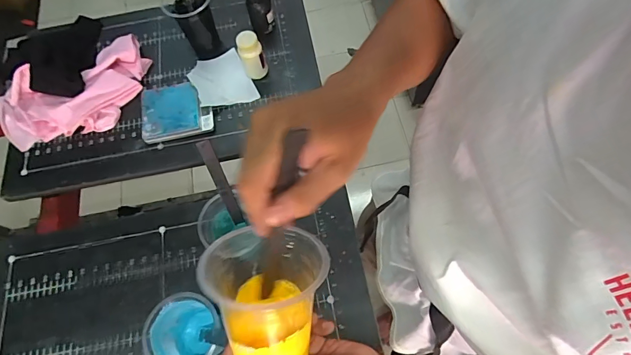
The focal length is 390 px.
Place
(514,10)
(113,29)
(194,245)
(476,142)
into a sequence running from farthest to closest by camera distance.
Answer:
(113,29)
(194,245)
(476,142)
(514,10)

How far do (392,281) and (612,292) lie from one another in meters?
0.315

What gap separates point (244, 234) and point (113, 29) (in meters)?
0.714

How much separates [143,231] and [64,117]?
27.1 cm

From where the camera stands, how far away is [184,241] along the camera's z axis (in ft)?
2.022

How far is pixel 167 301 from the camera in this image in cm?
47.1

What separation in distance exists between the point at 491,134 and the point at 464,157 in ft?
0.177

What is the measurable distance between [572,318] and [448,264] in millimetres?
125

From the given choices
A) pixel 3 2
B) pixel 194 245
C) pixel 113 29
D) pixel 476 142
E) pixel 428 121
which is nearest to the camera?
pixel 476 142

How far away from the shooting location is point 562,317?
0.764 ft

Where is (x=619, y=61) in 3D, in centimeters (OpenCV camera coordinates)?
(16.2, -6.2, 20.6)

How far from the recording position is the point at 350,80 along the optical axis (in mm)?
306

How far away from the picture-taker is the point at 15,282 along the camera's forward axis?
614mm

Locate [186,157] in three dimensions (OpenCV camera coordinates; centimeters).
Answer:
(-22.6, -3.5, 67.9)

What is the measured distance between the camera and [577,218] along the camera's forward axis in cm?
22.6

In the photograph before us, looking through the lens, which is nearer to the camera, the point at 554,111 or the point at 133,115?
the point at 554,111

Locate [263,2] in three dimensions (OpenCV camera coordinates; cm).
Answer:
(-9.6, -32.1, 70.8)

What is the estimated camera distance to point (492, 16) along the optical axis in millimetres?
303

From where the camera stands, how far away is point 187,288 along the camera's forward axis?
23.49 inches

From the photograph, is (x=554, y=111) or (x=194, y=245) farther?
(x=194, y=245)

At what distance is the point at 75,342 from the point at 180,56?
0.525m

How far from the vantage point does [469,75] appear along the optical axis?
0.329 m

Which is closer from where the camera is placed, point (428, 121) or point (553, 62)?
point (553, 62)
